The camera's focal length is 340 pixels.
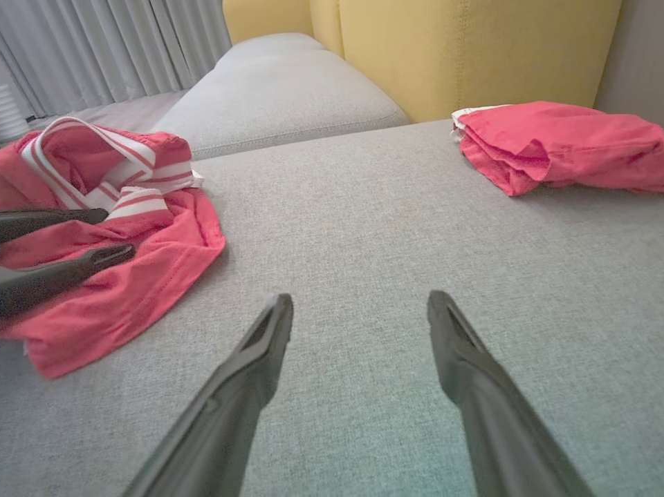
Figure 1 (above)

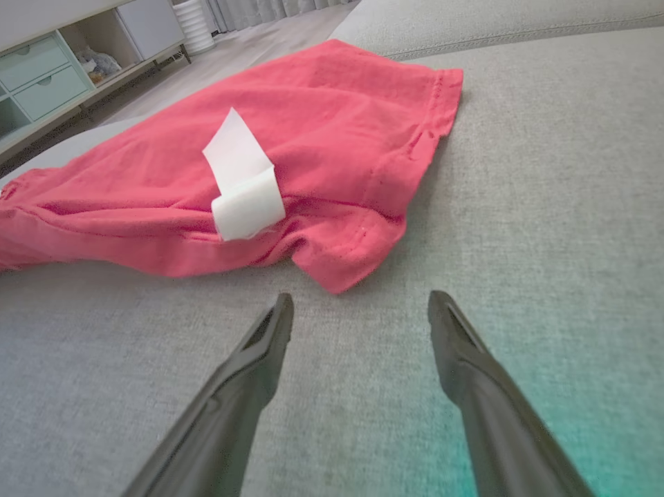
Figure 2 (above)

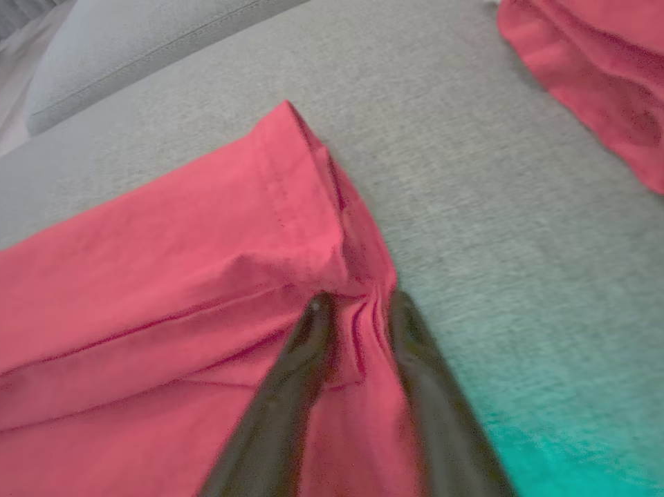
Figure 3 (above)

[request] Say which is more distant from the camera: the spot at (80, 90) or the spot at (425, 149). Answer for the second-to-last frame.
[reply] I'd go with the spot at (80, 90).
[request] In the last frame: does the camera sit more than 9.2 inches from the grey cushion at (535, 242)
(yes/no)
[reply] no
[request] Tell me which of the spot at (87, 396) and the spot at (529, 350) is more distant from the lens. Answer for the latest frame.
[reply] That would be the spot at (87, 396).
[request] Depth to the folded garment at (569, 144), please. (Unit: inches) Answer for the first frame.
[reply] 9.0 inches, roughly.
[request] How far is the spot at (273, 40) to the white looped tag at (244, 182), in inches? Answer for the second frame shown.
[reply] Close to 118.7 inches.
